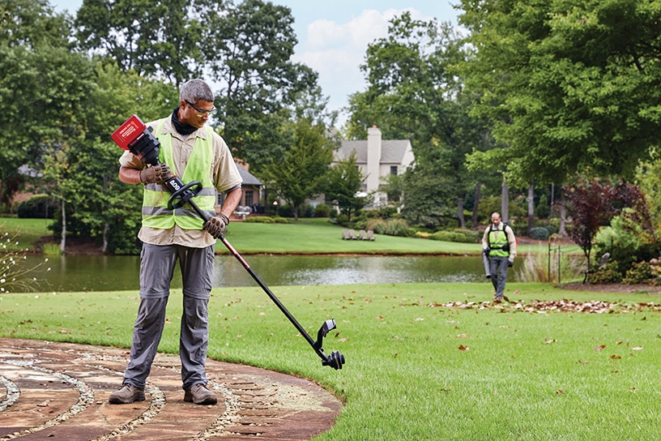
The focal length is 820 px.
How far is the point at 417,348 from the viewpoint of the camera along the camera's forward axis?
855 cm

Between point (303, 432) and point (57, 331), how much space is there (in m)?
6.22

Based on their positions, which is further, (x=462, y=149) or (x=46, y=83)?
(x=462, y=149)

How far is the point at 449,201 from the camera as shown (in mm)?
60639

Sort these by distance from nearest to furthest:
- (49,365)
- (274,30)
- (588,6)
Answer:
1. (49,365)
2. (588,6)
3. (274,30)

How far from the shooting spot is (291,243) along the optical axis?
47.7m

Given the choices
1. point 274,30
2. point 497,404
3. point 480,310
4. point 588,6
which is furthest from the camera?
point 274,30

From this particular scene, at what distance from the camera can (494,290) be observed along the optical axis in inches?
758

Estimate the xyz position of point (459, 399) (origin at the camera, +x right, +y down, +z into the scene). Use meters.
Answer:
(0.88, 1.22, 5.58)

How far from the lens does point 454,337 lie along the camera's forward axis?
9.54m

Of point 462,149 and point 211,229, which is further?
point 462,149

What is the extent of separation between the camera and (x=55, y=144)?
134 feet

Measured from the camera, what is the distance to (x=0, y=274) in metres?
10.7

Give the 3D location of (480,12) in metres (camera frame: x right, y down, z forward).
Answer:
(4.63, -6.40, 25.36)

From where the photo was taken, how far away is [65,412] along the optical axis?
5.03 metres

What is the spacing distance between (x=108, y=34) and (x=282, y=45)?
10793 millimetres

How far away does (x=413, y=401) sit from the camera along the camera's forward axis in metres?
5.51

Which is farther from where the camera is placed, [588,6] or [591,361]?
[588,6]

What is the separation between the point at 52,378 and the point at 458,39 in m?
52.7

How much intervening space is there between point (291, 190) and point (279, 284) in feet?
131

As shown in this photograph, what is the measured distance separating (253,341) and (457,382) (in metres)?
3.42

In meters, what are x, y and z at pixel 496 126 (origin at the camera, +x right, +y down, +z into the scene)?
(4.75, -2.68, 23.52)

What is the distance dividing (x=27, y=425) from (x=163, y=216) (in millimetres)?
1558
